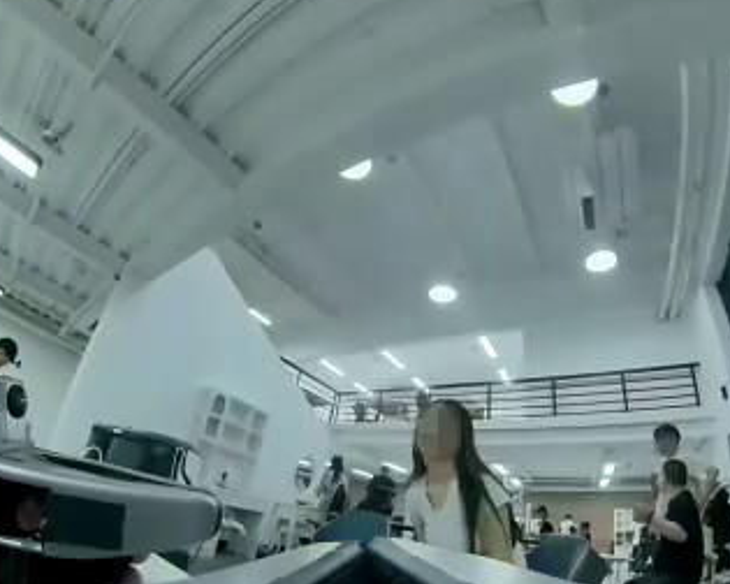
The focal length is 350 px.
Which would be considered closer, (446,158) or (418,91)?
(418,91)

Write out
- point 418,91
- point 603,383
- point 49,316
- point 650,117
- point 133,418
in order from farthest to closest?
point 603,383 → point 49,316 → point 650,117 → point 133,418 → point 418,91

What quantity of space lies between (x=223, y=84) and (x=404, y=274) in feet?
17.868

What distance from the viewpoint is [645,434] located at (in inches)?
158.20

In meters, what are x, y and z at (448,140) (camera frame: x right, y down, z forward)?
(1.086, -2.044, 4.563)

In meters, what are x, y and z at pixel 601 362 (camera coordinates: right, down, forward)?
(4.041, 1.057, 5.182)

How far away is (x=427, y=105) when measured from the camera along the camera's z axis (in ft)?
4.662

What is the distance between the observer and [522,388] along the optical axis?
568.2cm

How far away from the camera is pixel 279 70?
5.234ft

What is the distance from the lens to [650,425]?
4.044 m

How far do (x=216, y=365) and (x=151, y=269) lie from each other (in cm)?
163.7

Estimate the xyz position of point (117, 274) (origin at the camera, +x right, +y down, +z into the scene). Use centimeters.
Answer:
(-236.5, -25.3, 299.8)

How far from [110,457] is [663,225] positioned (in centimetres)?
701.9

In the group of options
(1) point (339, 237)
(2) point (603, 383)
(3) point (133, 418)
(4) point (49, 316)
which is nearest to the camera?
(3) point (133, 418)

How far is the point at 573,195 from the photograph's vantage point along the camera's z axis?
14.038ft

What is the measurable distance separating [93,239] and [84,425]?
1.682m

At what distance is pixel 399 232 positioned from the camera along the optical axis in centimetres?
605.4

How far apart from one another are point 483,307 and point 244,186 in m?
5.690

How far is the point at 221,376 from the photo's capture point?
156.87 inches

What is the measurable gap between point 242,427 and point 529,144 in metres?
5.151

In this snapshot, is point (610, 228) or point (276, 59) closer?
point (276, 59)

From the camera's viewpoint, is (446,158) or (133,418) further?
(446,158)

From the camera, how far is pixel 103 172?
220.3cm
